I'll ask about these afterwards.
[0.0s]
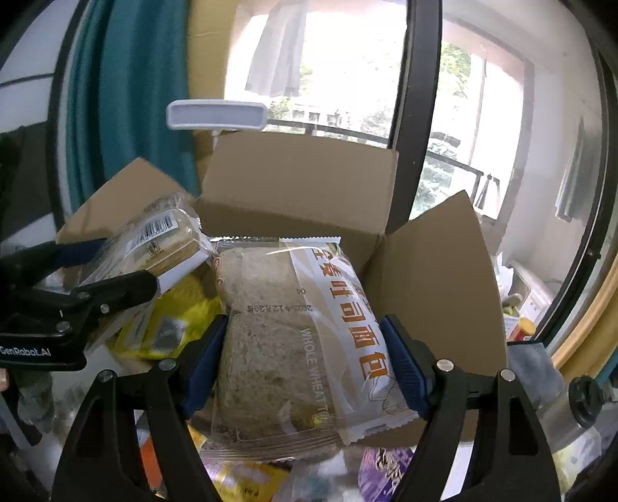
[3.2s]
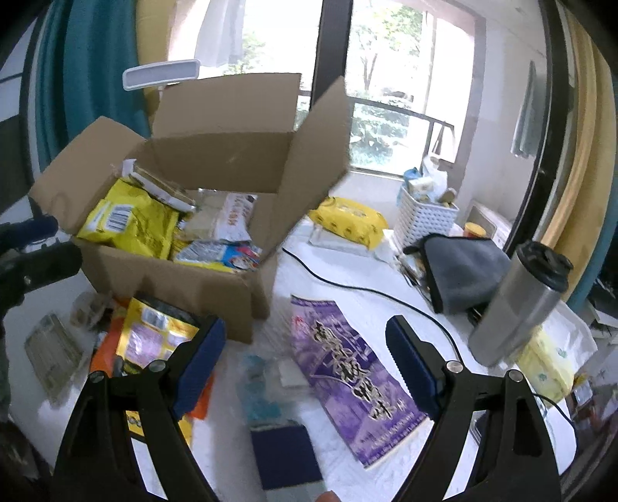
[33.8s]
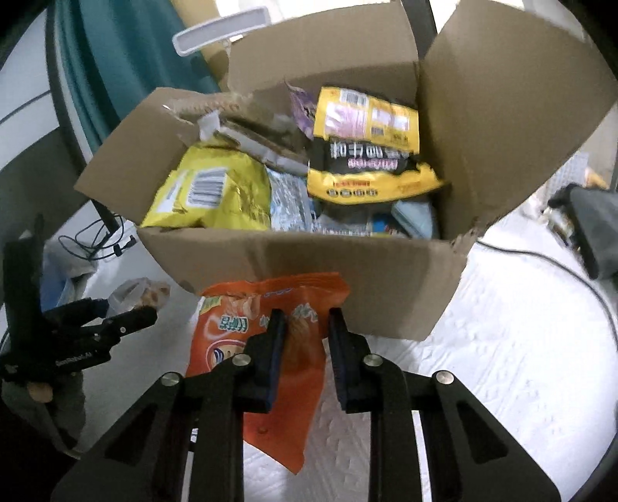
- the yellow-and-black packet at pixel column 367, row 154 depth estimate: 0.17m
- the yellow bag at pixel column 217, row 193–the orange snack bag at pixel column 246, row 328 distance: 0.10m
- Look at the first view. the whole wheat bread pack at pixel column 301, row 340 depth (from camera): 0.09m
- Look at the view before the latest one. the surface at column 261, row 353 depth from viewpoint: 0.25m
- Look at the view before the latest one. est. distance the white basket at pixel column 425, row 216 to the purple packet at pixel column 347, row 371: 0.30m
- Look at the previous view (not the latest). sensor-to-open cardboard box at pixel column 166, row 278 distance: 0.20m
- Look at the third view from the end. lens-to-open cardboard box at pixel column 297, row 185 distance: 0.30m
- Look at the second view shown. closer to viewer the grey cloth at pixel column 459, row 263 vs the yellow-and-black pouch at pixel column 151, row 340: the yellow-and-black pouch
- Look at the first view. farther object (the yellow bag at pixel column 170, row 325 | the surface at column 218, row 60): the surface at column 218, row 60
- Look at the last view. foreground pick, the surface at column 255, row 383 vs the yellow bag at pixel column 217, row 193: the surface at column 255, row 383
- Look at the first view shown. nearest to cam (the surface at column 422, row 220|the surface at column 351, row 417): the surface at column 351, row 417
